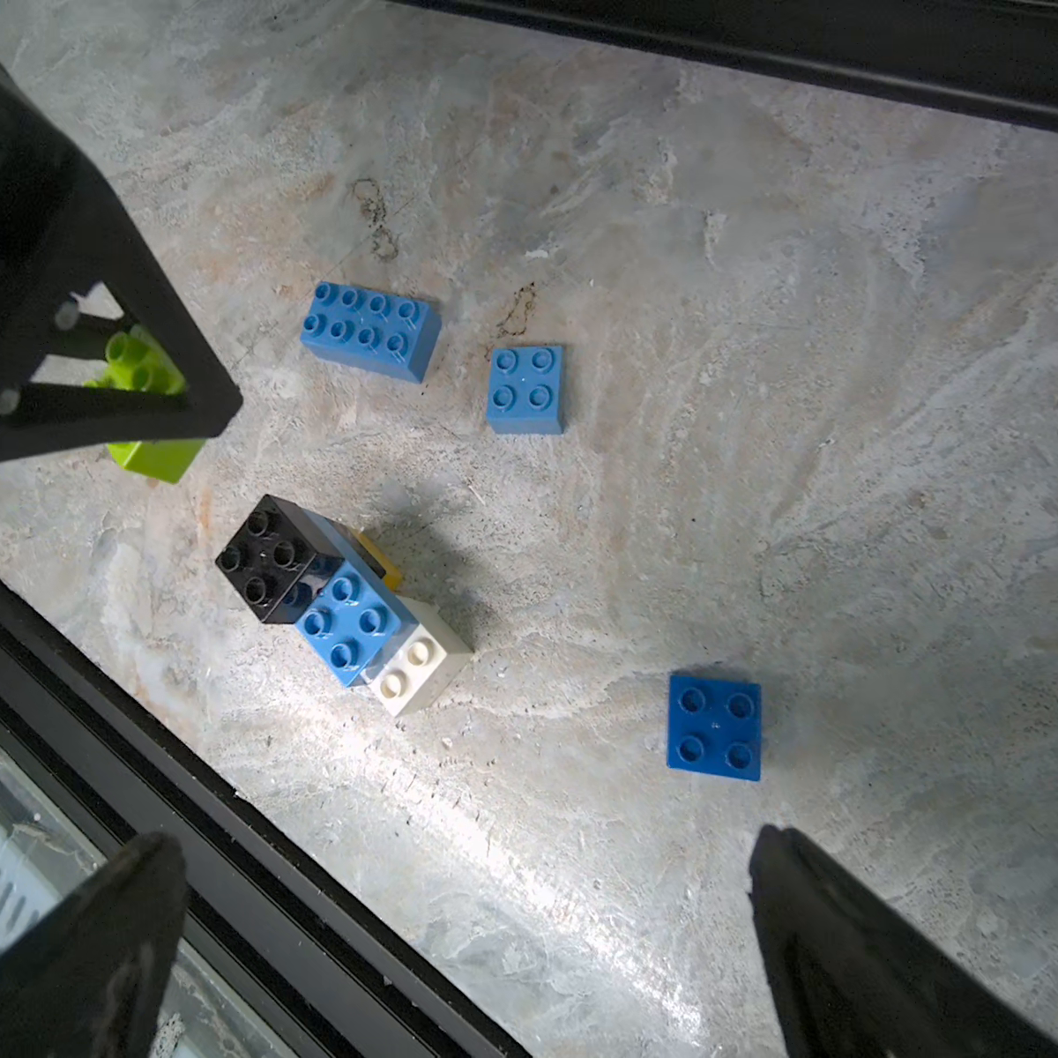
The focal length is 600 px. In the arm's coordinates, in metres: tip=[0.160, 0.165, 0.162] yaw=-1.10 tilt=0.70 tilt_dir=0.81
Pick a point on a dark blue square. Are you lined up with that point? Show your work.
Dark blue square: at (716, 728)
Going straight down, the gripper lands at: (563, 729)
Offset right in the picture ≈ 0.057 m
Offset up in the picture ≈ 0.005 m
Picture right, in the arm's axes = (cos(yaw), sin(yaw)) = (cos(-1.10), sin(-1.10)) = (0.454, -0.891)
Picture up, in the arm's axes = (-sin(yaw), cos(yaw)) = (0.891, 0.454)
Move = offset right · picture right + offset up · picture up = 0.057 · (0.454, -0.891) + 0.005 · (0.891, 0.454) = (0.030, -0.049) m
Goal = tip + move = (0.160, 0.165) + (0.030, -0.049) = (0.190, 0.116) m
Length of the move = √(0.030² + (-0.049)²) = 0.057 m
Lined up (within 0.02 m)? 0.057 ≥ 0.02, so no
